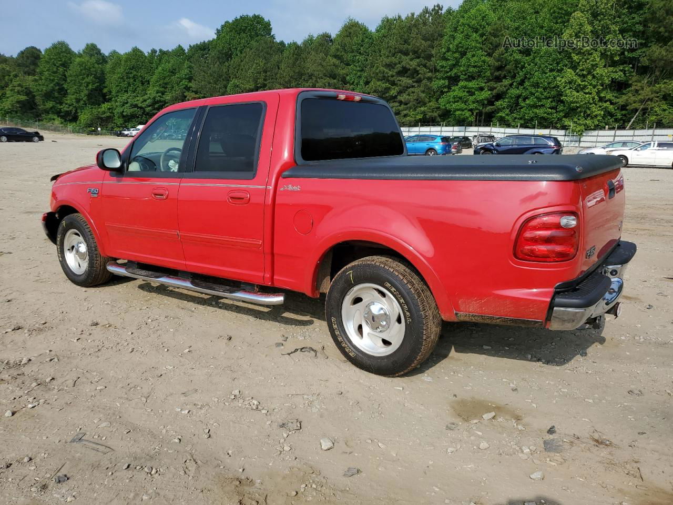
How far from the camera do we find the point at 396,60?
214 ft

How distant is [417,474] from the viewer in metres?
2.69

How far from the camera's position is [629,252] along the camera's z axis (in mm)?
3926

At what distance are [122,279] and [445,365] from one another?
4220 millimetres

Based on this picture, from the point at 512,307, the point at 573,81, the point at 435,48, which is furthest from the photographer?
the point at 435,48

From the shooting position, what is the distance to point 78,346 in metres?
4.27

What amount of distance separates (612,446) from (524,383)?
811 millimetres

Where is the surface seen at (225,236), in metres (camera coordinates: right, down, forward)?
(-0.96, -0.14, 4.30)

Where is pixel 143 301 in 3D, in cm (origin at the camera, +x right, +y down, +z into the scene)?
(-209, 53, 542)

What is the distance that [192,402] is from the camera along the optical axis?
341 cm

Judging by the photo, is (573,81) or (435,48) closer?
(573,81)

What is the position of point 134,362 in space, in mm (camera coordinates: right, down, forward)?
(-1616, 878, 4004)

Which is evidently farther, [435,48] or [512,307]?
[435,48]

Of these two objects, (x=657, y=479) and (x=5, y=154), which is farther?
(x=5, y=154)

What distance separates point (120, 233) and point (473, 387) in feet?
12.5

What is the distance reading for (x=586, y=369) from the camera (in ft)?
12.7

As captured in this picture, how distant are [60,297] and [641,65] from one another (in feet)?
211

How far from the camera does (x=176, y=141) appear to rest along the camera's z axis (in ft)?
15.7

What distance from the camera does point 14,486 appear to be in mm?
2570

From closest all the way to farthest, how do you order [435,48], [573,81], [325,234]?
[325,234]
[573,81]
[435,48]

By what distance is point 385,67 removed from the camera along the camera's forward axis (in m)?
66.0

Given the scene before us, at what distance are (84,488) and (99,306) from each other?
3012 mm

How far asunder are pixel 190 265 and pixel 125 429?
1934 mm
